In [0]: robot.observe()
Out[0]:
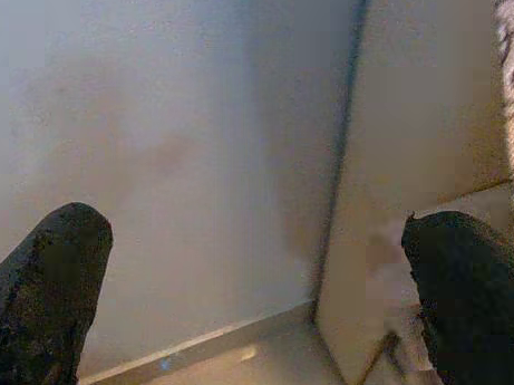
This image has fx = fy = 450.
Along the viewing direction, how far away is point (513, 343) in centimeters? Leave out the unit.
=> 7.1
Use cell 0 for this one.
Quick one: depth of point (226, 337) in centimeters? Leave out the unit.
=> 78.3
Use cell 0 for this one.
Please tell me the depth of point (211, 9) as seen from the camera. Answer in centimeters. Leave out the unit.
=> 31.2
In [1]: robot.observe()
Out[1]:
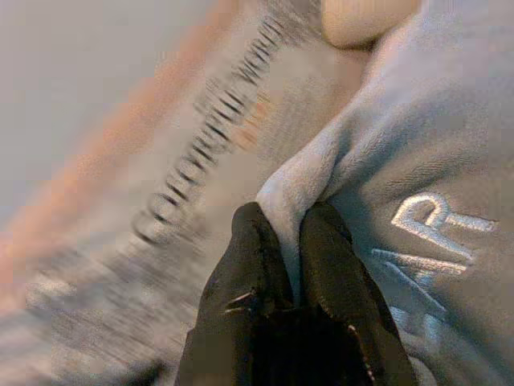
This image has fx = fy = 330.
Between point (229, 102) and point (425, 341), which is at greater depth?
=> point (229, 102)
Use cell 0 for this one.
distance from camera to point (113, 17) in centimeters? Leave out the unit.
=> 29.0
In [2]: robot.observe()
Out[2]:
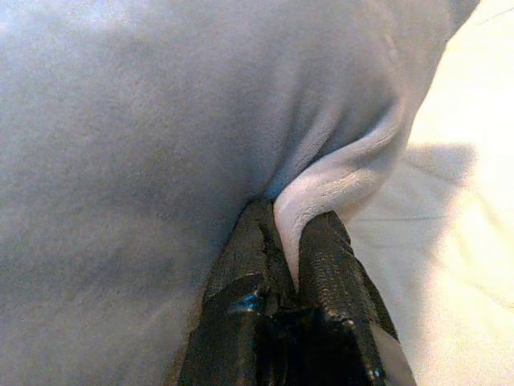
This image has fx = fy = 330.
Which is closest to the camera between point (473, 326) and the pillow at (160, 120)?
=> pillow at (160, 120)
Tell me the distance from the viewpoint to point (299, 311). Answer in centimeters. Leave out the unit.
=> 6.0
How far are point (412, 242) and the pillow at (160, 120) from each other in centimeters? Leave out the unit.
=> 30.2
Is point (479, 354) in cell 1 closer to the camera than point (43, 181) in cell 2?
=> no
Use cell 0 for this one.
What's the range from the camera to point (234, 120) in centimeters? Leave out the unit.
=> 40.1
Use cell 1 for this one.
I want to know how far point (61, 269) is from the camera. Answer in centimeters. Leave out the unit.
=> 53.0
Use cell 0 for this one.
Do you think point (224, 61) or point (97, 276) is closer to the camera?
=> point (97, 276)
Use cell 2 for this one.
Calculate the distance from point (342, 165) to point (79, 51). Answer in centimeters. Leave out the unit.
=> 6.9
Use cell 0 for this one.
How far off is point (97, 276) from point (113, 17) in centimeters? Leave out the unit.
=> 24.7
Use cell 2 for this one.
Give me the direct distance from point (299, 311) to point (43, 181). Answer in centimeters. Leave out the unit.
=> 5.4
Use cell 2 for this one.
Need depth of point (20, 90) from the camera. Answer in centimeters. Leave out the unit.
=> 6.3
